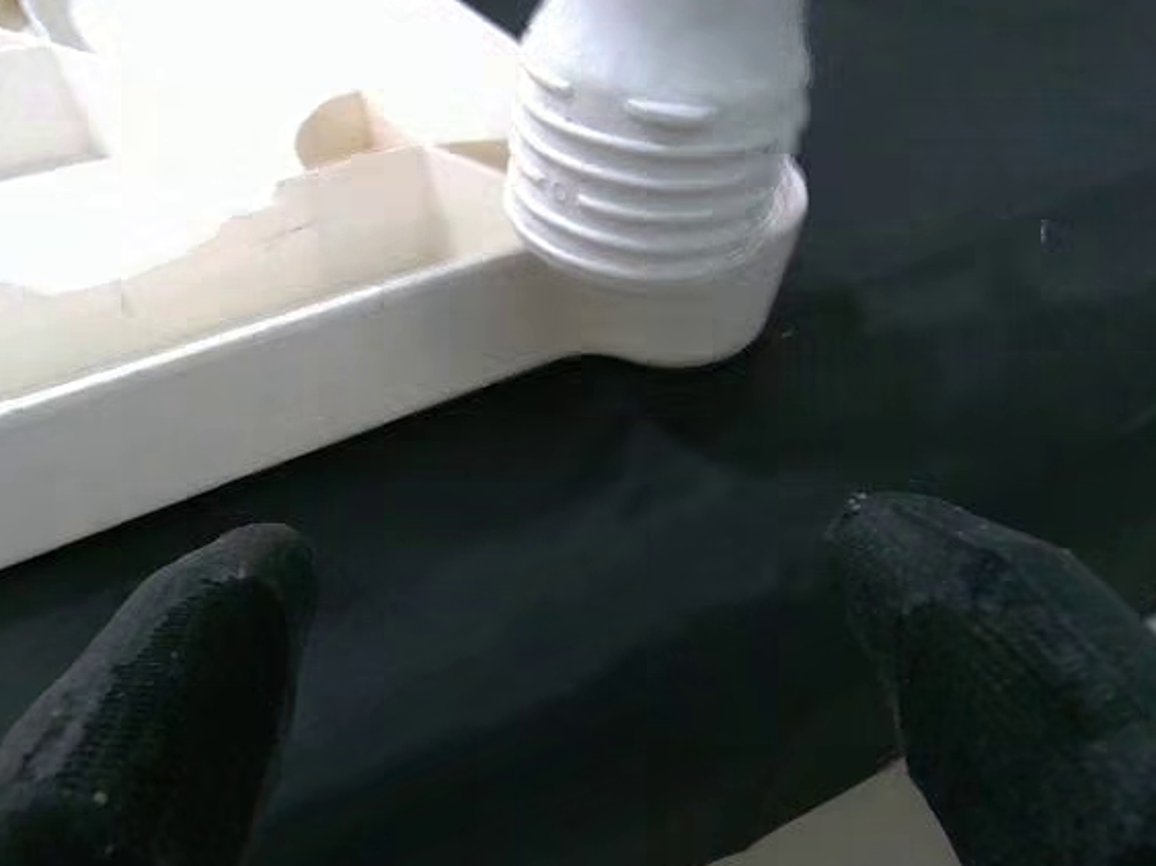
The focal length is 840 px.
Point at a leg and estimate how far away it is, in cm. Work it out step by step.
Position in the image: (662, 130)
Edge pixels: (513, 110), (803, 122)
Span in the image = sqrt((803 - 513)^2 + (122 - 110)^2) = 290 px
Physical span ≈ 5.4 cm
Depth = focal length * physical span / span in the image = 840 * 5.4 / 290 = 15.6 cm
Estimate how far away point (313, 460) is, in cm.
19.1
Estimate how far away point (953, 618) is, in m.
0.074
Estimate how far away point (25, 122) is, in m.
0.267
